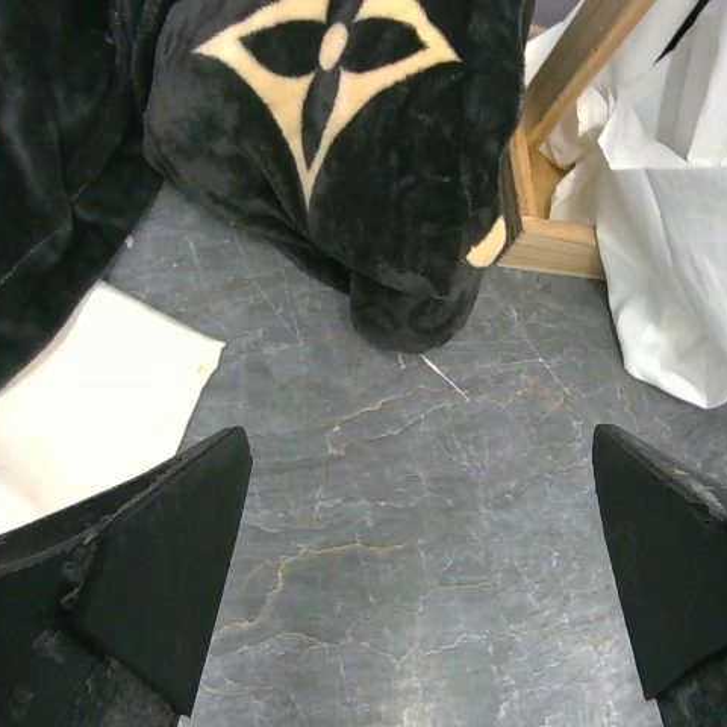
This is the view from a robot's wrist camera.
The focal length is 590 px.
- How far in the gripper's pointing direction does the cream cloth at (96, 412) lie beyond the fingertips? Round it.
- about 0.12 m
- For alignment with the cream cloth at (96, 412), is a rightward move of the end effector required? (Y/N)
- N
